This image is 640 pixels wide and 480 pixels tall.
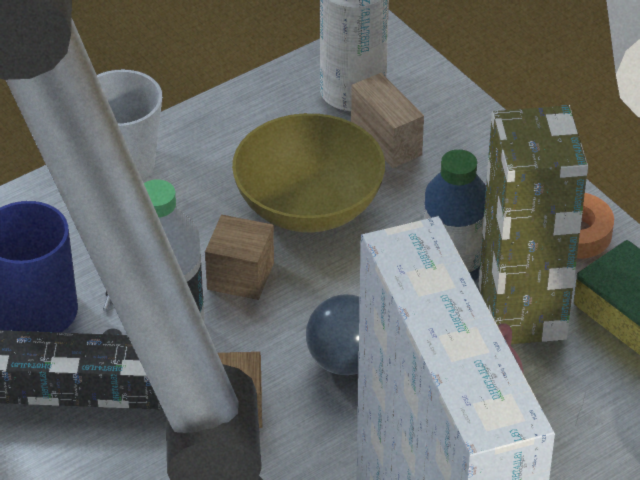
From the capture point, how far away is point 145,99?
1.891 meters

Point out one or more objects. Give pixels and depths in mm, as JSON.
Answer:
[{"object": "box", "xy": [532, 221], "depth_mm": 1656}, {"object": "bowl", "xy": [308, 171], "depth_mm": 1900}]

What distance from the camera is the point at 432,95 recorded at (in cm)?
198.1

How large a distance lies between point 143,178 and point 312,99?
18.8cm

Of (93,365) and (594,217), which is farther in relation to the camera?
(594,217)

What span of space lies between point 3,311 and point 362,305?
0.390m

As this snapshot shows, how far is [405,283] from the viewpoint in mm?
1414

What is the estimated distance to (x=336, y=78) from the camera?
193.4 cm

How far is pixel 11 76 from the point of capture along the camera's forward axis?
1.233 meters

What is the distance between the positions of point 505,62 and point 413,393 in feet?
6.326

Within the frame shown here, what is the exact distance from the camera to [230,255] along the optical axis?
176.7 cm

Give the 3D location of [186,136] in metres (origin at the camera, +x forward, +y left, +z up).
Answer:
(1.941, 0.124, 0.096)

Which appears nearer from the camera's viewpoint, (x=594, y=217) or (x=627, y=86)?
(x=627, y=86)

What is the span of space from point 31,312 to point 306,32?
1.661m

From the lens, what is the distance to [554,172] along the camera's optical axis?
1.620m

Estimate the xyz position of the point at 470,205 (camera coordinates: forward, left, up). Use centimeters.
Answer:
(174.5, -12.5, 2.9)

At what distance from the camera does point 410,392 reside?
4.644 ft

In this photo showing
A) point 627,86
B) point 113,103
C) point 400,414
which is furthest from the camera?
point 113,103
